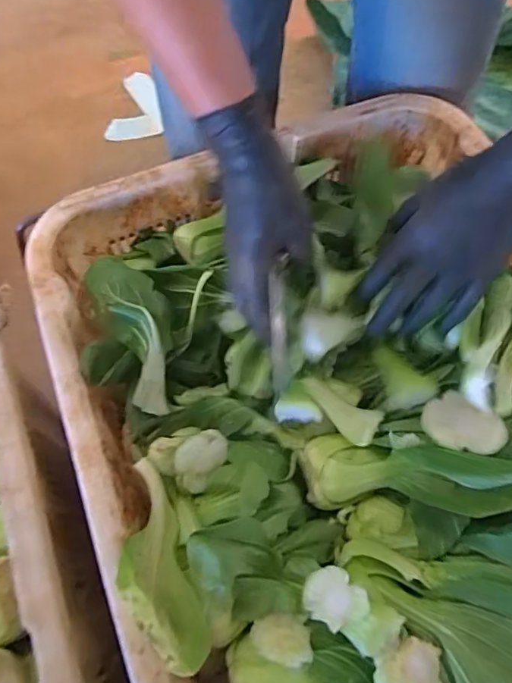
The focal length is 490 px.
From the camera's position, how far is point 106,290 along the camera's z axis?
1.488ft

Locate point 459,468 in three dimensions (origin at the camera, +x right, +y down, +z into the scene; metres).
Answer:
(0.149, 0.093, 0.362)

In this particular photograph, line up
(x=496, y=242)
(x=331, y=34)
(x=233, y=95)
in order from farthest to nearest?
(x=331, y=34) > (x=496, y=242) > (x=233, y=95)

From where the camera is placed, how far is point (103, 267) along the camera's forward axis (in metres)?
0.466

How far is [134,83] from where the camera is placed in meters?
1.338

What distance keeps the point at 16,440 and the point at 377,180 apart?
0.386 m

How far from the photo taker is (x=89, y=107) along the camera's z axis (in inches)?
55.86

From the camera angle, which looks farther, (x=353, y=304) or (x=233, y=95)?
(x=353, y=304)

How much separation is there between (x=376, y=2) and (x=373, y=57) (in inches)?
2.23

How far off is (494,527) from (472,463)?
54 millimetres

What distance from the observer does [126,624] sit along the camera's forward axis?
12.67 inches

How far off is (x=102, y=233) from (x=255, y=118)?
0.822 feet

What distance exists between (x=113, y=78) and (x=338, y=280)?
4.373 feet

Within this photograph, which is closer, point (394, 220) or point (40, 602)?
point (40, 602)

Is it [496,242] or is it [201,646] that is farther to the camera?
[496,242]

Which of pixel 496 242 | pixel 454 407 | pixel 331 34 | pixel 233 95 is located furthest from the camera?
pixel 331 34

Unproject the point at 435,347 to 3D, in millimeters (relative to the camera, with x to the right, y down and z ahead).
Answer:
(156, 5, 427)

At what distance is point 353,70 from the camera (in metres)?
0.615

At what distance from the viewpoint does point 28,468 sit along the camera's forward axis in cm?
37.5

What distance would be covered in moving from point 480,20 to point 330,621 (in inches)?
22.23

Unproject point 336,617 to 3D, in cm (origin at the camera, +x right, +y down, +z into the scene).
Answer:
(5.4, 18.7, 33.2)

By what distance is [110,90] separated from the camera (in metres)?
1.413

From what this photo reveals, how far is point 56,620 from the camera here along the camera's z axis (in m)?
0.333
